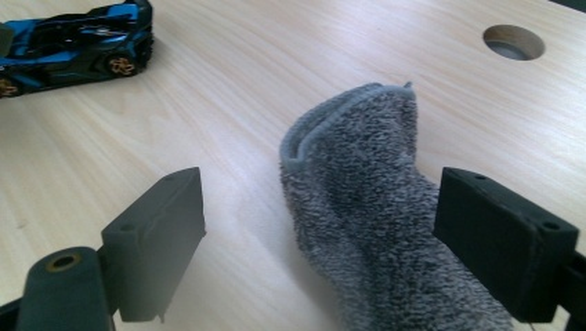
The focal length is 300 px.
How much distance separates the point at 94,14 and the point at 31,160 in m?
0.127

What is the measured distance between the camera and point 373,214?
5.18 inches

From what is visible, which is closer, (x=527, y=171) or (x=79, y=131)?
(x=527, y=171)

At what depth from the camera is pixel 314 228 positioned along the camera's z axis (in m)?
0.134

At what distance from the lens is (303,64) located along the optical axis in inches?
9.84

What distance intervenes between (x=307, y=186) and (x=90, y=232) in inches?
5.49

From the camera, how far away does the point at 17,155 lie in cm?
20.8

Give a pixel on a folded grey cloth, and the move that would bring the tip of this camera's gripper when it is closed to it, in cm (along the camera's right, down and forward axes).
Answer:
(366, 193), offset (2.4, 0.6, 2.2)

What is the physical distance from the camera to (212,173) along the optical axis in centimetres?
19.6

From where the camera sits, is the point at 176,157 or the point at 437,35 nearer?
the point at 176,157

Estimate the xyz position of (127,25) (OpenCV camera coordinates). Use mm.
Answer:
(-131, -111, 237)

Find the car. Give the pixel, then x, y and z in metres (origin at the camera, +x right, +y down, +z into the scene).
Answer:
(75, 36), at (-0.168, -0.100, 0.230)

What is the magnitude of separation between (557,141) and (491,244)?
0.186 m

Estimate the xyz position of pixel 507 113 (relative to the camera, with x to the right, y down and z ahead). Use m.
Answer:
(0.156, -0.037, 0.216)

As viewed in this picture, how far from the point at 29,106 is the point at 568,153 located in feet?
1.280

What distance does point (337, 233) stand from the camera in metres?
0.144

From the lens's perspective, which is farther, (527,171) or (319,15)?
(319,15)

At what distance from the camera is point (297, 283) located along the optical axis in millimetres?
159

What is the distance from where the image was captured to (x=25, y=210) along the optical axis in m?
0.185
